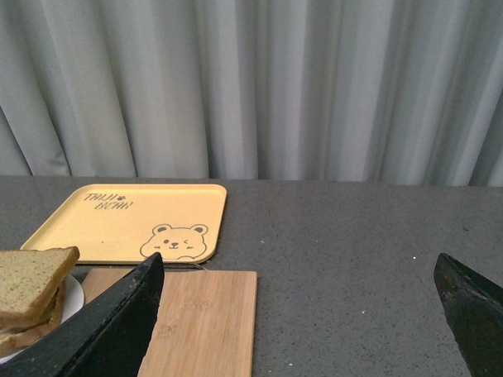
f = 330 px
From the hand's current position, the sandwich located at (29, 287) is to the left.
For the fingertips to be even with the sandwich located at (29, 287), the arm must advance 17.8 centimetres.
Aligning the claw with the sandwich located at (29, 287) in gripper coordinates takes 26.7 centimetres to the left and 20.4 centimetres down.
